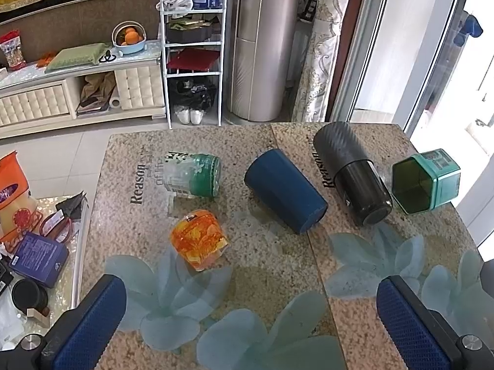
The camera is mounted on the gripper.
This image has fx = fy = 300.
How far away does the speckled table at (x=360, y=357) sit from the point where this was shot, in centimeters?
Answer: I'd estimate 34cm.
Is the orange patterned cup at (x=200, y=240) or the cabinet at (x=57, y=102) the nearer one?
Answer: Looks like the orange patterned cup.
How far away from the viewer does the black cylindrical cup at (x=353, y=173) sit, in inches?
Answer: About 18in.
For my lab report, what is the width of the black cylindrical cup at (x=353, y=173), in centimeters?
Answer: I'd say 8cm.
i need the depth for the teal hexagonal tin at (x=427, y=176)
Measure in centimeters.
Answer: Roughly 44cm from the viewpoint.
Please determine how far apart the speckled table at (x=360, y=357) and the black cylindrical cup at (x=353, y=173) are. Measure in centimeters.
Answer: Roughly 28cm in a straight line.
